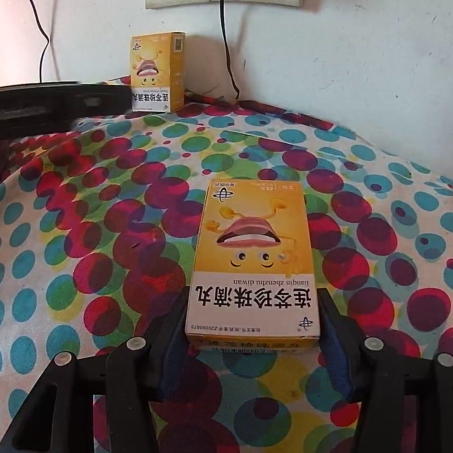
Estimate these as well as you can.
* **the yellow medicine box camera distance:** 11 cm
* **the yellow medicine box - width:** 5 cm
